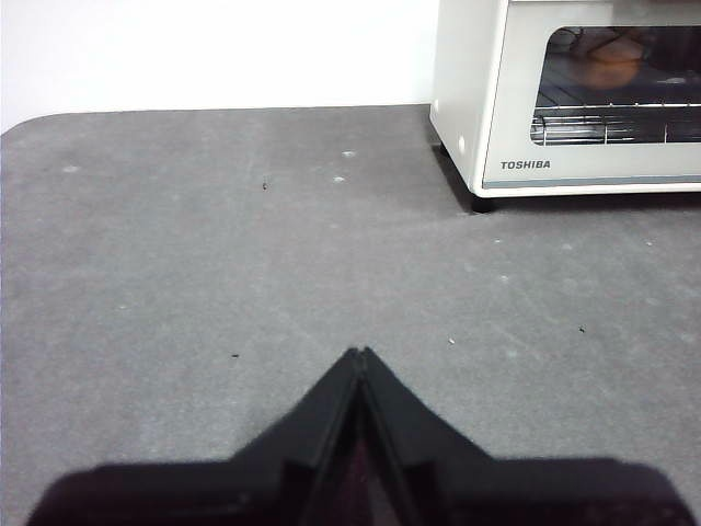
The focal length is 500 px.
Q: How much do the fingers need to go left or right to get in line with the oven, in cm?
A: right by 15.4 centimeters
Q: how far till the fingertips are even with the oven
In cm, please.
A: 30.2 centimeters
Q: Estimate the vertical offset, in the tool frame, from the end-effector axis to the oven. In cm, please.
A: up by 3.9 centimeters
